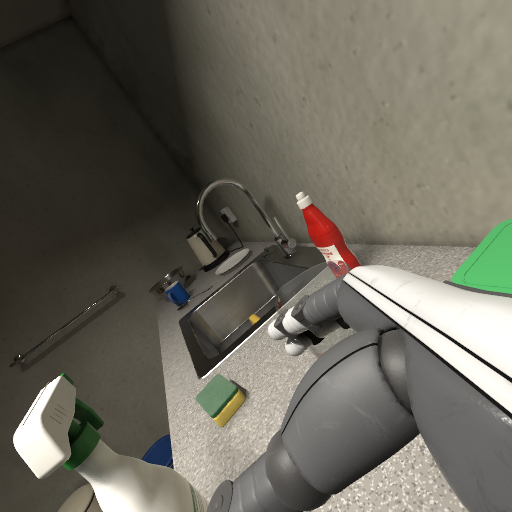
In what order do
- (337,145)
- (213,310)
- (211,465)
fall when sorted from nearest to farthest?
1. (211,465)
2. (337,145)
3. (213,310)

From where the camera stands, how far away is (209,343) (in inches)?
43.43

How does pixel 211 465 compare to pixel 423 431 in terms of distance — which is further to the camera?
pixel 211 465

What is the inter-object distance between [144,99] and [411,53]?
56.86 inches

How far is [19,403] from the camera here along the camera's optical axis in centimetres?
157.2

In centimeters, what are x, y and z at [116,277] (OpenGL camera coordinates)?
(-80.1, -12.3, -170.0)

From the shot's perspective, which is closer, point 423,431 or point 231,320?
point 423,431

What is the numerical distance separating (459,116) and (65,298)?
184.3 cm

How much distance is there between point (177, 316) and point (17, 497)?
1.445 m

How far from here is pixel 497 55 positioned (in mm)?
329

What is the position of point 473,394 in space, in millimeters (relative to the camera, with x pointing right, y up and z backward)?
(38, -24, -52)

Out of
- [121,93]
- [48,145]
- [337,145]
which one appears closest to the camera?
[337,145]

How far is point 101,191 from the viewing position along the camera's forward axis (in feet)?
5.418

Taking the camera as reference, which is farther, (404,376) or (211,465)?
(211,465)

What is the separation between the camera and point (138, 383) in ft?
5.810

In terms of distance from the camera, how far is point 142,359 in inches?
69.75

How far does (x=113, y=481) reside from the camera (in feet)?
0.866

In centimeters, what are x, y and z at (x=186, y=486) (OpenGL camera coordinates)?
(-7.5, -24.9, -32.0)

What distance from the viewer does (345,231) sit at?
808 mm

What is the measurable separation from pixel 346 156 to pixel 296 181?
0.236 metres

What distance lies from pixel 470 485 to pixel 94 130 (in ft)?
6.442

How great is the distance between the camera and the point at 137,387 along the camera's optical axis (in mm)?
1770

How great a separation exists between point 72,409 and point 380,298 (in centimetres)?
30.3
